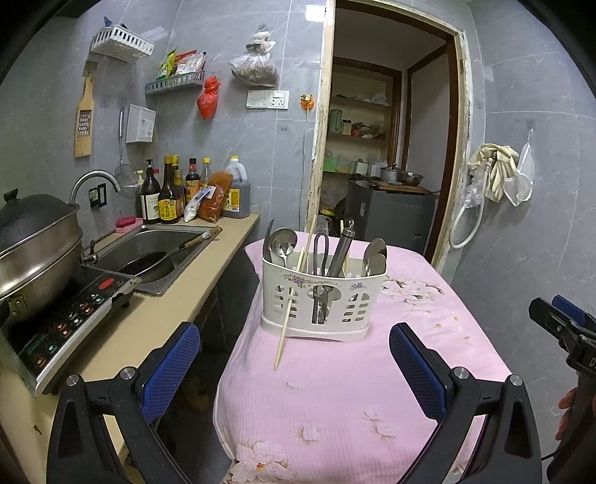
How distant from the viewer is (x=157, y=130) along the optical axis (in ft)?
2.672

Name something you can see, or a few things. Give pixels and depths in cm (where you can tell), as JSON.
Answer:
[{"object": "pink tablecloth", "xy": [335, 391], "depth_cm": 26.8}, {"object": "white slotted utensil caddy", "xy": [320, 298], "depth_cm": 32.5}, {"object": "open doorway", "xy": [384, 149], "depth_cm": 201.1}, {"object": "sink", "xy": [157, 246]}, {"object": "counter", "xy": [179, 298], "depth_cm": 41.0}, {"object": "steel pot", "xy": [37, 246]}]

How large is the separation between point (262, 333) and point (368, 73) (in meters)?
2.472

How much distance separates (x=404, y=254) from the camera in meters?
0.701

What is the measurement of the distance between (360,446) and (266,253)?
288 mm

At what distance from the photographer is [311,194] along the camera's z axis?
0.958 metres

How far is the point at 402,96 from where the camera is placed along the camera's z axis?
5.314ft

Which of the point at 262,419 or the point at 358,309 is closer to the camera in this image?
the point at 262,419

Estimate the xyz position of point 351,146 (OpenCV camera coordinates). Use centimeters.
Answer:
(57.4, -114.5, 206.0)

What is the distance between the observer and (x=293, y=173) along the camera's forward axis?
0.917 m

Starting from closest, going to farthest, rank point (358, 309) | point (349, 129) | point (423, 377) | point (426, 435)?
point (423, 377) → point (426, 435) → point (358, 309) → point (349, 129)

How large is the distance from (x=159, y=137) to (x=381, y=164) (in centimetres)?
186.9

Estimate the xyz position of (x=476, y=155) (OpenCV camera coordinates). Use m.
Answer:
(0.848, -0.487, 0.732)

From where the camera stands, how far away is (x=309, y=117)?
2.658ft

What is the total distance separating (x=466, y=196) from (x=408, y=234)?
0.620 m

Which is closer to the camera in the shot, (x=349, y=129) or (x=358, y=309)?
(x=358, y=309)

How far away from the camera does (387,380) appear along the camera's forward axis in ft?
0.926

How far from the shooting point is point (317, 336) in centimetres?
35.5
